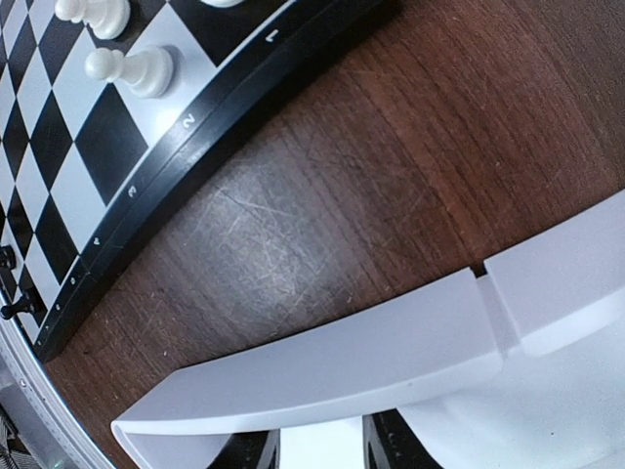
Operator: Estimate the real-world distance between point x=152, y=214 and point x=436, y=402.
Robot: ~0.107 meters
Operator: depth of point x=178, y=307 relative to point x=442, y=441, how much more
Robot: Point x=178, y=307 is farther by 0.026 meters.
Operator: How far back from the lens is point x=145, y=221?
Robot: I'd estimate 0.096 meters.
